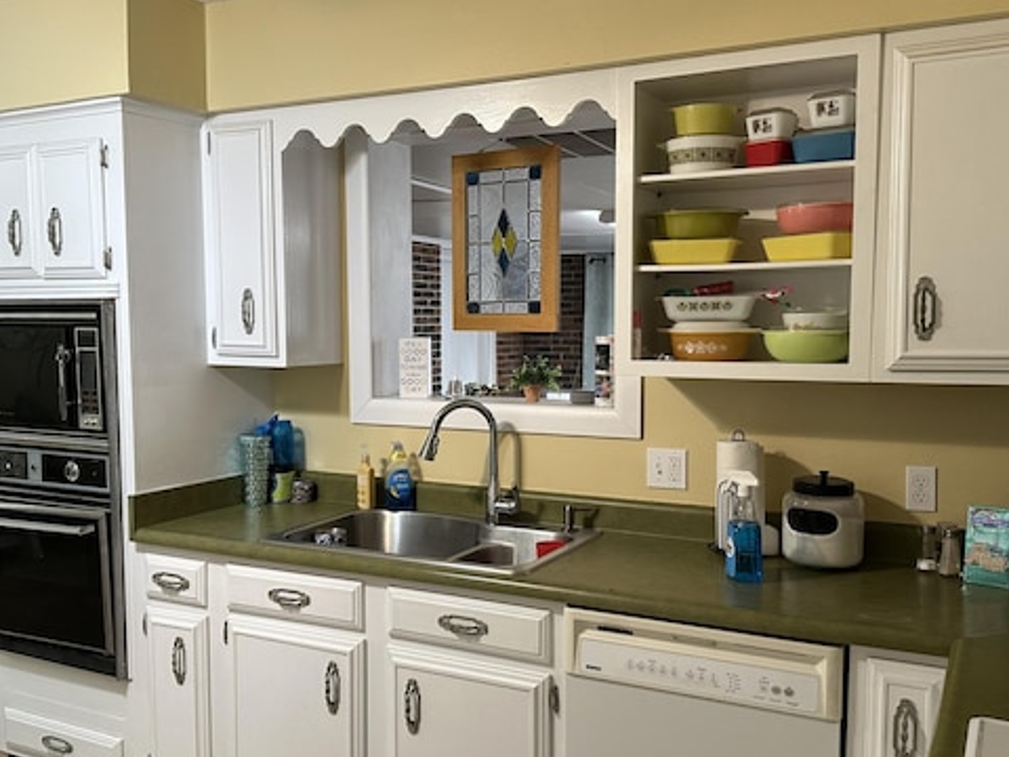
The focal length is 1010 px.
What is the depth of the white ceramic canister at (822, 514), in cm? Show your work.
Endpoints: (823, 470), (823, 569)
Real size ≈ 23.2 cm
Size in pixels = 569 - 470 = 99 px
Depth = focal length · real size / size in pixels = 1010 · 23.2 / 99 = 236.7 cm
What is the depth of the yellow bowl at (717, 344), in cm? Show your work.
Endpoints: (668, 338), (755, 338)
Real size ≈ 21.3 cm
Size in pixels = 755 - 668 = 87 px
Depth = focal length · real size / size in pixels = 1010 · 21.3 / 87 = 247.3 cm
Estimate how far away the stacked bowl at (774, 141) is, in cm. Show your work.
Endpoints: (771, 107), (771, 166)
Real size ≈ 14.1 cm
Size in pixels = 166 - 107 = 59 px
Depth = focal length · real size / size in pixels = 1010 · 14.1 / 59 = 241.4 cm
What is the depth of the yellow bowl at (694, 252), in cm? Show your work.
Endpoints: (650, 252), (737, 250)
Real size ≈ 21.6 cm
Size in pixels = √((737 - 650)² + (252 - 250)²) = 87 px
Depth = focal length · real size / size in pixels = 1010 · 21.6 / 87 = 250.8 cm
